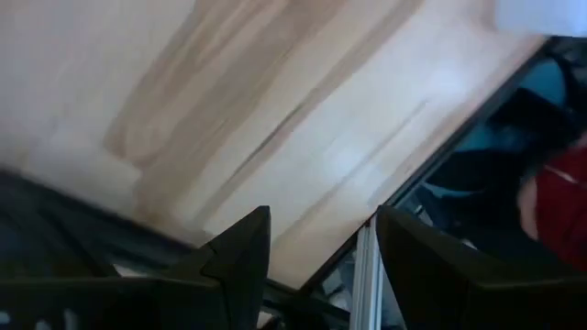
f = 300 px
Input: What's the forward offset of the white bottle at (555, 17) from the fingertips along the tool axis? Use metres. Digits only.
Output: 0.120
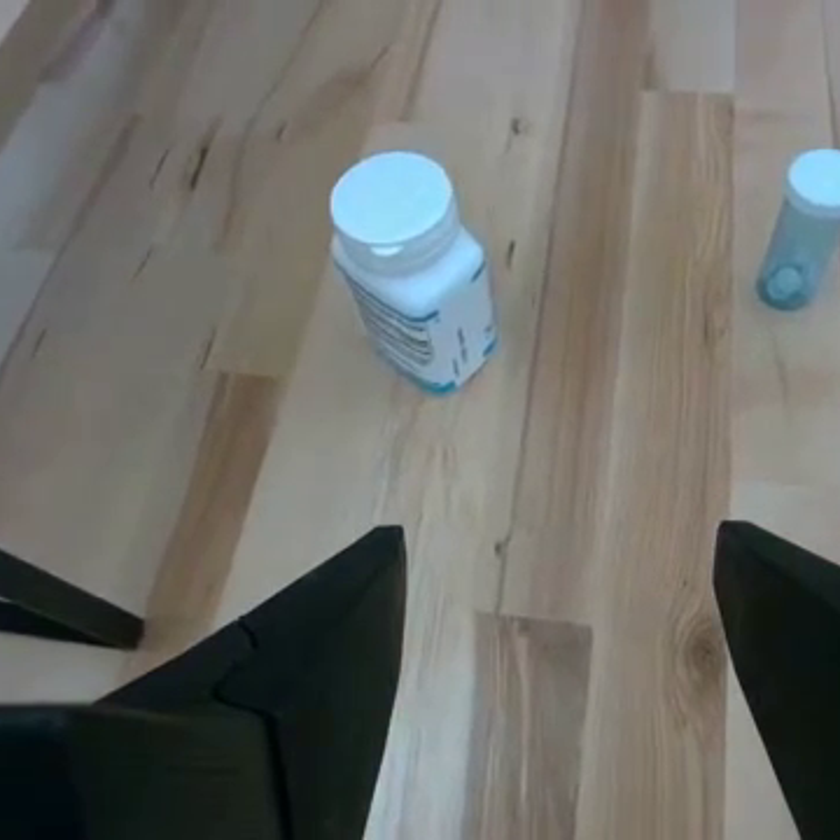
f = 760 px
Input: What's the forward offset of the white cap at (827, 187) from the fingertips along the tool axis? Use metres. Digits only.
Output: 0.167
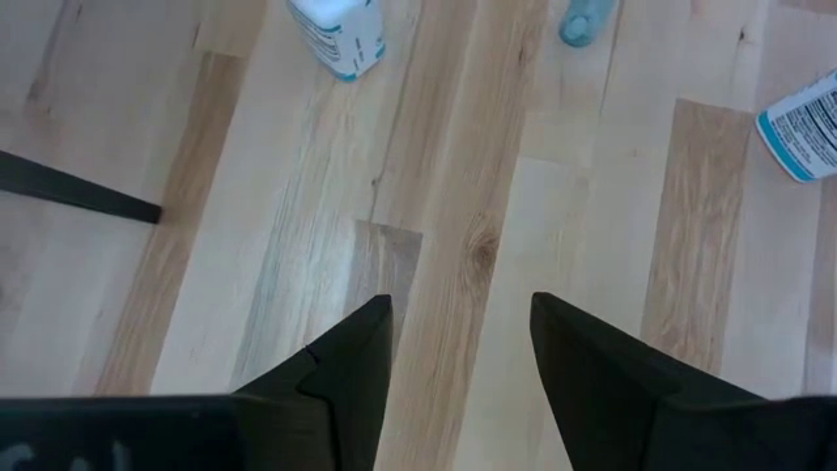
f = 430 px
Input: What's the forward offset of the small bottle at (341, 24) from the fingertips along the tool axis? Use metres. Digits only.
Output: 0.136
